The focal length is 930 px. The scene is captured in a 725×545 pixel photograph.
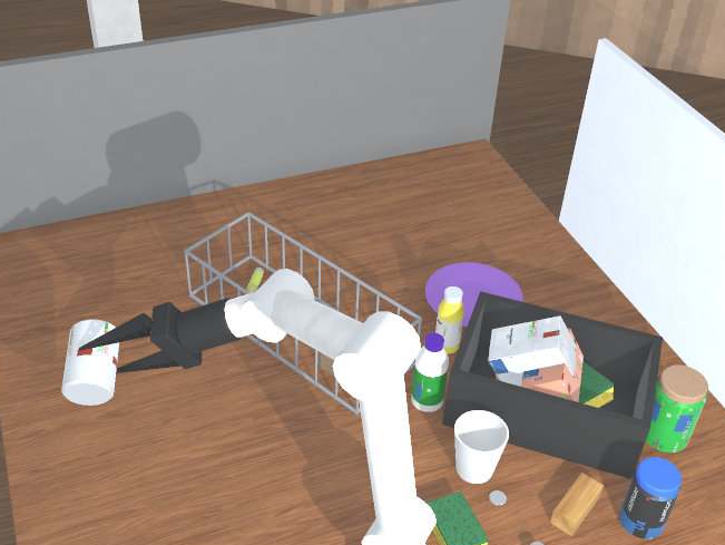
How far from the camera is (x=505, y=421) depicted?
1.453 meters

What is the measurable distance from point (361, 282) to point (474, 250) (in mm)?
342

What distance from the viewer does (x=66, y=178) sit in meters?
1.807

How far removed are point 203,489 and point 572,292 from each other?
78.5 centimetres

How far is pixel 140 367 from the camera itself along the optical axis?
4.589 ft

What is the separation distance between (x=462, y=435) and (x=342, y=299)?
403mm

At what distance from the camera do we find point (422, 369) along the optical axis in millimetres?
1466

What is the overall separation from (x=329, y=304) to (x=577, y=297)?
0.465 m

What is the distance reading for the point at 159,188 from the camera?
1.903 m

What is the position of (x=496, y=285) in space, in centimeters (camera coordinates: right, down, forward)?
(25.0, 2.5, 175.4)

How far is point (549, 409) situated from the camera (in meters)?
1.405

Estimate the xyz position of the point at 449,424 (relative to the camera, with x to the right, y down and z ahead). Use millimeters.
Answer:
(139, 242, 1500)

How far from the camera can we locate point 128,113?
1.769m

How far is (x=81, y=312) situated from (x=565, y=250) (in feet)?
3.053

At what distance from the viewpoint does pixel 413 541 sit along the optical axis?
1211 mm

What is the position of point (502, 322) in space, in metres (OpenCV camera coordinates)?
(0.237, 0.085, 1.582)

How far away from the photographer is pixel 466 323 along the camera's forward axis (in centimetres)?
166.3

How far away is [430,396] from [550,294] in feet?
1.261
